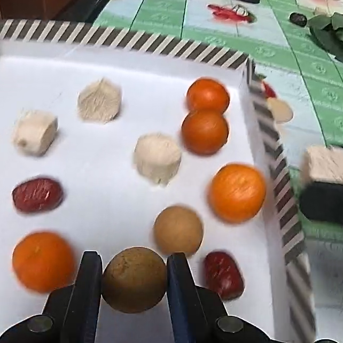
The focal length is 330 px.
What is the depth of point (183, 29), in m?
0.347
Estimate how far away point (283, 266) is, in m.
0.157
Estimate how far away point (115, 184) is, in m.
0.196
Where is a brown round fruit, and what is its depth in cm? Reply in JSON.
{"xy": [177, 230], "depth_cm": 15.7}
